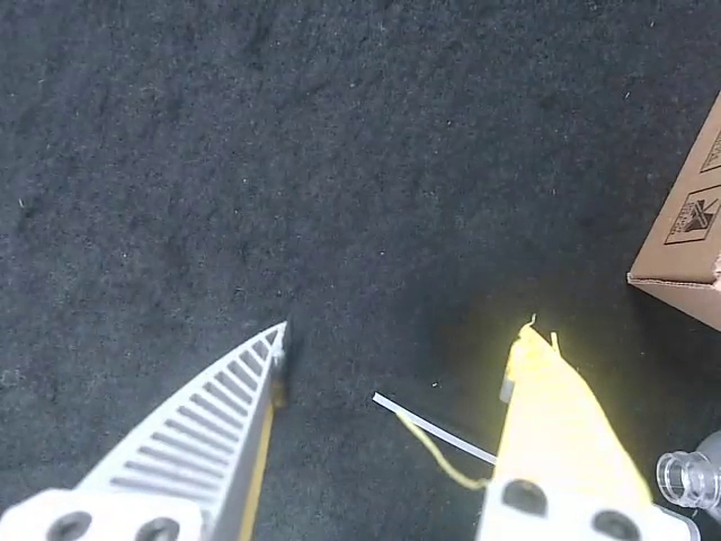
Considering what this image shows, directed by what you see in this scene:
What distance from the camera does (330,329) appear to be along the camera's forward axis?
0.674 feet

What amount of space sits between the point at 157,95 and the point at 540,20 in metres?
0.157

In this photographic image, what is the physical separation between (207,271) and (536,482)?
154mm

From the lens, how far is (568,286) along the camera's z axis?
207 millimetres

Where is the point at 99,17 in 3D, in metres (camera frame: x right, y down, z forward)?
(-0.098, -0.098, 0.204)

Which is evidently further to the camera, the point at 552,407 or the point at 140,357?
the point at 140,357

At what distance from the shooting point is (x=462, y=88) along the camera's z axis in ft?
0.682

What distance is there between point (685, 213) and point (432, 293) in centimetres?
9.6

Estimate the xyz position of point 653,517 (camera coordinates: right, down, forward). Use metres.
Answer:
(0.044, 0.036, 0.073)

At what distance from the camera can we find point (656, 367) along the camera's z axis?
0.207 meters

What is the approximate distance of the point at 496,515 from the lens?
0.073 meters

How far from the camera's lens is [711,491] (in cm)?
18.3

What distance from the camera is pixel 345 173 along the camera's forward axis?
8.12 inches

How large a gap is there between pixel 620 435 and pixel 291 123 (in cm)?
18.2

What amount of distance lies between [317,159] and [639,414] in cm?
16.5

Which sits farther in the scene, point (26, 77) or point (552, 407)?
point (26, 77)

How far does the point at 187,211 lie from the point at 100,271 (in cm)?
4.1

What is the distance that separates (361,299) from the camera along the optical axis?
8.10 inches

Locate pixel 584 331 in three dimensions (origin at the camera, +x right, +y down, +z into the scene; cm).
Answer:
(9.5, 2.8, 20.7)

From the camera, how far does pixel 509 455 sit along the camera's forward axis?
0.088 metres

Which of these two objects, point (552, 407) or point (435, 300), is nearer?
point (552, 407)
